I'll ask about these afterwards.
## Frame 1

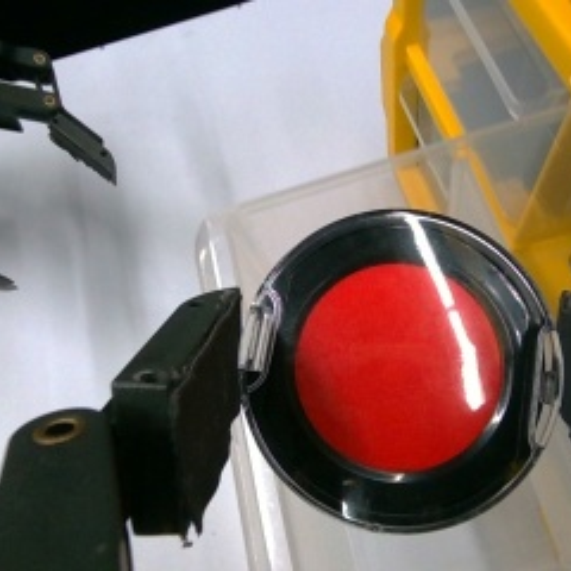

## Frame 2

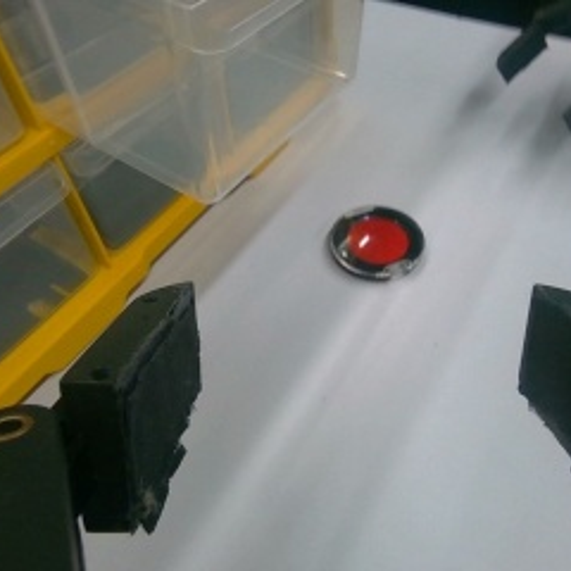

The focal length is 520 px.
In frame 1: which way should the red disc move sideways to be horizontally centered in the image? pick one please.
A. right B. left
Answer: B.
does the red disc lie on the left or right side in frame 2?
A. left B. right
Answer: B.
